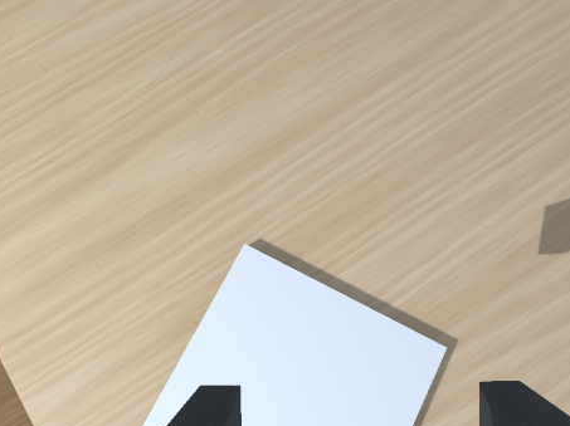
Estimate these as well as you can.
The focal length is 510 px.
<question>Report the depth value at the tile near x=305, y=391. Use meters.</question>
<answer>0.218</answer>
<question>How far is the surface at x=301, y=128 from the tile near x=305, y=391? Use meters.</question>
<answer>0.125</answer>
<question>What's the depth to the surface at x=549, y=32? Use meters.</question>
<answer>0.264</answer>
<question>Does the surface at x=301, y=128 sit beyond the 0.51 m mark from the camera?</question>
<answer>no</answer>
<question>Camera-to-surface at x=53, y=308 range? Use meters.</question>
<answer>0.241</answer>
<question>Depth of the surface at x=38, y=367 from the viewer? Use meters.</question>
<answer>0.234</answer>
